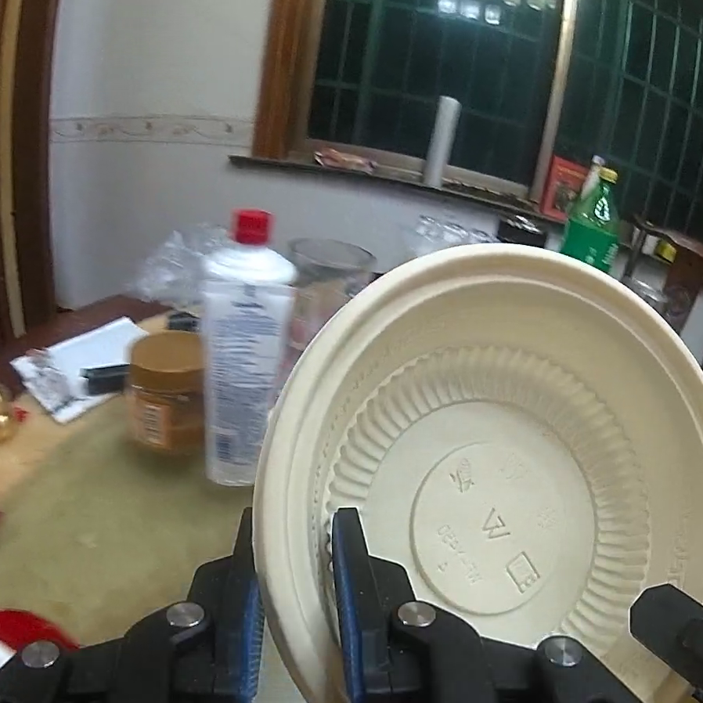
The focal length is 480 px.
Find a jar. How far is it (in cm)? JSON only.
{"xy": [164, 391], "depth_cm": 34.7}
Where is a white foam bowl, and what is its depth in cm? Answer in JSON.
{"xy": [524, 437], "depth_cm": 15.0}
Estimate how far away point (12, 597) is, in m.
0.27
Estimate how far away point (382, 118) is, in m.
1.44
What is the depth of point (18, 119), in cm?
117.0
